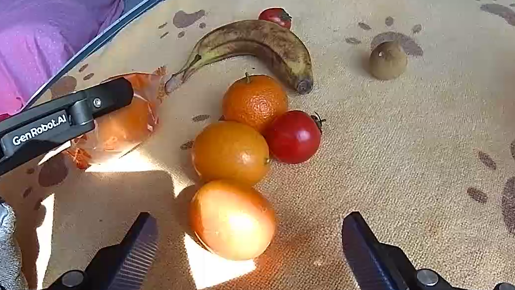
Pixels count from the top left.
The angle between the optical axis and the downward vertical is 41°.
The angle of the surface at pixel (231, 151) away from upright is 62°.
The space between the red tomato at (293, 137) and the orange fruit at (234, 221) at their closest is 3.4 cm.
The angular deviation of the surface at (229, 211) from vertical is 69°.
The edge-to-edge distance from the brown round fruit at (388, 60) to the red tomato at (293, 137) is 6.4 cm.
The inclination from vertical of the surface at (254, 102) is 60°.
